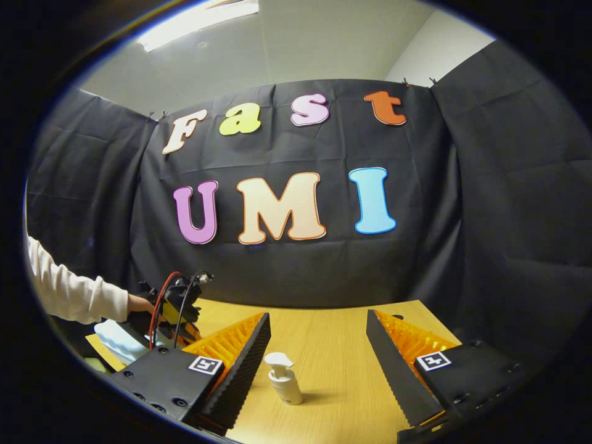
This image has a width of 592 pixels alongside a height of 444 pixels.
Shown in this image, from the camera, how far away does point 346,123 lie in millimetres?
825

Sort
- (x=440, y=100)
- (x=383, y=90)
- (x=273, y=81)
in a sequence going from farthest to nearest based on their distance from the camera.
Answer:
(x=273, y=81)
(x=383, y=90)
(x=440, y=100)

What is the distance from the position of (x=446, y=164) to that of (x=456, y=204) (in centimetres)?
22.2

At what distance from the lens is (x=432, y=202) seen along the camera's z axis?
68.9cm

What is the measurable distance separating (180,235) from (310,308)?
73.6 cm

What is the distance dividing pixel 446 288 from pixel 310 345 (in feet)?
2.165

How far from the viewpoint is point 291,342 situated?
52.6cm

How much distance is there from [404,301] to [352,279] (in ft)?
0.913

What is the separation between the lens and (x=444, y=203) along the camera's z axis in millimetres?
672

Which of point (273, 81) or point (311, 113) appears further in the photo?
point (273, 81)

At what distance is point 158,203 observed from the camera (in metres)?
0.914

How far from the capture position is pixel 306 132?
2.816ft

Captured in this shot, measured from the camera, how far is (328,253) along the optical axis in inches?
29.80

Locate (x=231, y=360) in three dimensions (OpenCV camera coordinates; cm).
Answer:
(-3.8, 8.4, 7.8)

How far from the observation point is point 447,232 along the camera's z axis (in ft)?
2.190

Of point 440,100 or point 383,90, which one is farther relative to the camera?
point 383,90

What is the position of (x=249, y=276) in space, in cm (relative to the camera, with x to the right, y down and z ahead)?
(-20.9, 26.8, 81.8)

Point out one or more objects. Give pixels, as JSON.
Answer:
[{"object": "small white pump bottle", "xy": [284, 378]}, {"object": "suitcase", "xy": [118, 341]}]
